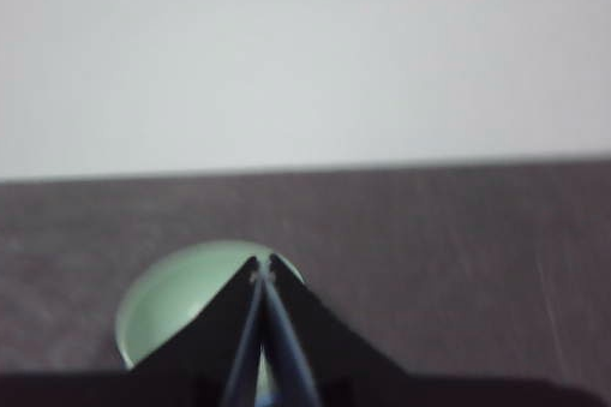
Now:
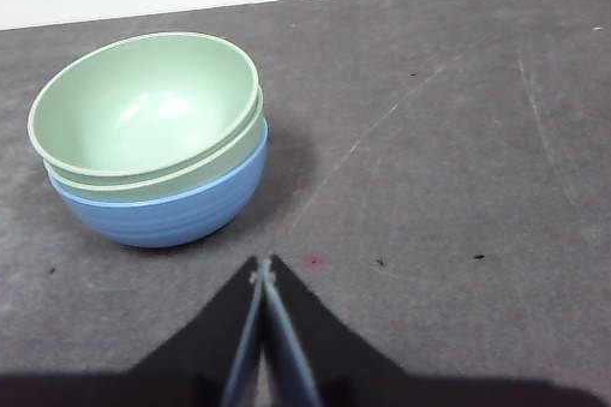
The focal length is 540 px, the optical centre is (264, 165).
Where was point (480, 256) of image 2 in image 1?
out of view
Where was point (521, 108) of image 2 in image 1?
[540, 315]
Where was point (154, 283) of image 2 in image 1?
out of view
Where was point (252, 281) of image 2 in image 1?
on the gripper
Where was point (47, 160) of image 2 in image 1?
hidden
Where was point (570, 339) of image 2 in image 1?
out of view
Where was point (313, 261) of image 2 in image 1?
out of view
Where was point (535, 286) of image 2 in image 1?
out of view
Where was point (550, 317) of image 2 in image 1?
out of view
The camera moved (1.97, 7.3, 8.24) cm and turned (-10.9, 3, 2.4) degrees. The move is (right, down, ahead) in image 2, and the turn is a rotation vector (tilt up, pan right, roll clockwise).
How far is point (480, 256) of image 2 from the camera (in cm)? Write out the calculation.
In image 1: out of view, so can't triangulate
Estimated depth ≈ 29.8 cm
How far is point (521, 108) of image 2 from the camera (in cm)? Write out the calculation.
In image 1: (540, 315)
Lens distortion: small
Without the rotation = (540, 315) rotated by (10.9, -3, -2.4) degrees = (501, 196)
Disparity in y = 196 - 108 = 88 px
Pixels from centre = 196 - 165 = 31 px
Depth = (focal length · move down - pixels from centre · move ahead) / disparity = (540 · 7.3 - 31 · 8.24) / 88 = (3942 - 255.44) / 88 = 3686.56 / 88 = 41.9 cm
